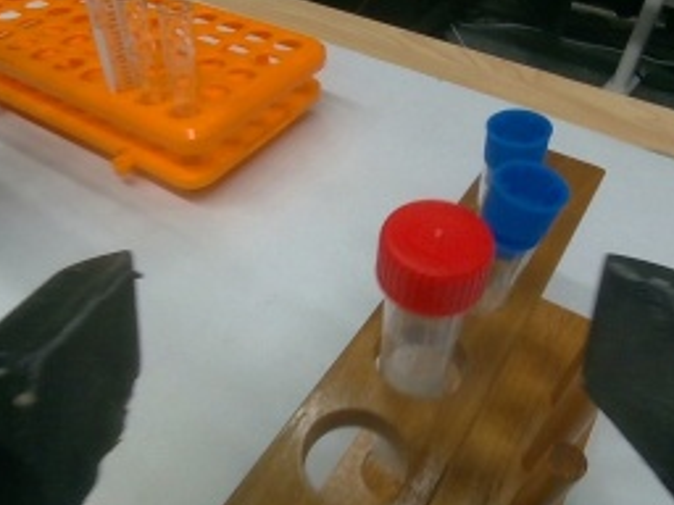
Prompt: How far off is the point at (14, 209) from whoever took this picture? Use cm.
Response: It's about 30.0 cm away.

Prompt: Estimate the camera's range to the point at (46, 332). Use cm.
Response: Depth: 6.5 cm.

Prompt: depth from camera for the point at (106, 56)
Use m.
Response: Roughly 0.282 m.

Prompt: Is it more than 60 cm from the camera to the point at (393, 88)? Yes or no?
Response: no

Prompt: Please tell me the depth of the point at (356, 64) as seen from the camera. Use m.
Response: It's 0.421 m away.

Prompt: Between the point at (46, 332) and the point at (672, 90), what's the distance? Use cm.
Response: Around 191.6 cm, point to point.

